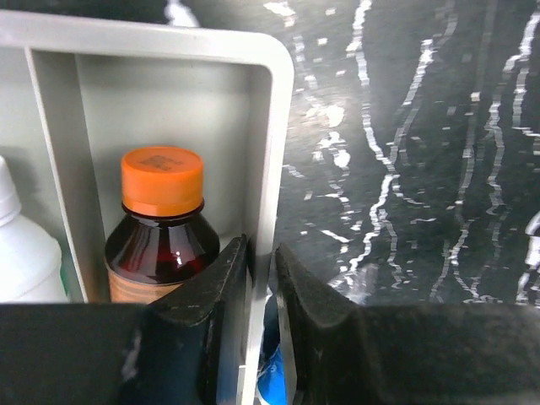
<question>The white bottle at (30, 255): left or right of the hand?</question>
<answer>Left, no doubt.</answer>
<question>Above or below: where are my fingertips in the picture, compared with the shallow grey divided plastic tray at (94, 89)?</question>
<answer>The fingertips appear below the shallow grey divided plastic tray at (94, 89) in the picture.</answer>
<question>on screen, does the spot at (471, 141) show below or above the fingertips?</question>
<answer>In the photo, the spot at (471, 141) is above the fingertips.</answer>
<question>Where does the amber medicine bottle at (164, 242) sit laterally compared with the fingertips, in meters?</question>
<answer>Approximately 0.035 meters left.</answer>
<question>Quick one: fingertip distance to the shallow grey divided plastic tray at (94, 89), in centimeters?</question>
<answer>Looks like 9.1 centimeters.</answer>
